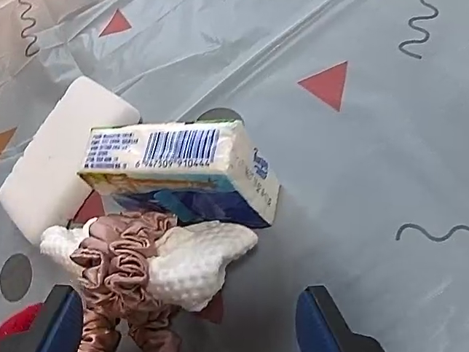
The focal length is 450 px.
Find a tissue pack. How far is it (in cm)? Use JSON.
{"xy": [199, 172], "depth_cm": 16.3}
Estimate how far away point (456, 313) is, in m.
0.143
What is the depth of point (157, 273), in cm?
16.9
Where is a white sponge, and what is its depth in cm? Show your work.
Position in the image: (42, 192)
Opposite edges: (18, 228), (110, 92)
Size in the image = sqrt((110 - 18)^2 + (228 - 92)^2) = 164 px
Actual size: about 9.7 cm
Depth = focal length * actual size / size in the image = 450 * 9.7 / 164 = 26.6 cm
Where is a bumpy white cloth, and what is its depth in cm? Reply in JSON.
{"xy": [188, 270], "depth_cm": 16.4}
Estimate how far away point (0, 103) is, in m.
0.317
